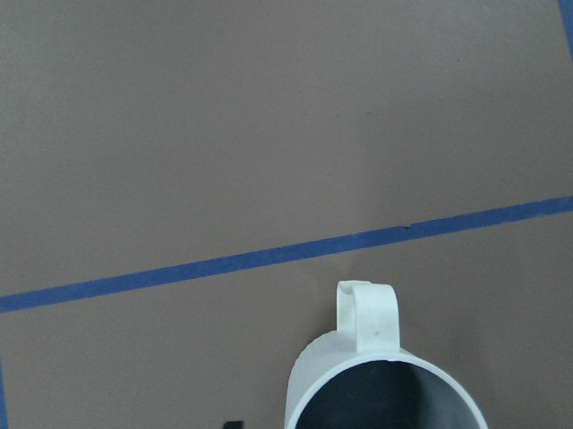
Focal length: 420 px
what is distance of the point at [166, 337] to the camera
=> The point at [166, 337] is at a depth of 25.7 centimeters.
What's the distance from my viewpoint to the point at [320, 38]?
=> Measured from the camera, the point at [320, 38] is 27.4 centimeters away.
How far is the point at [6, 304] from me, looking through this camera?
=> The camera's distance to the point at [6, 304] comes out to 25.9 centimeters.
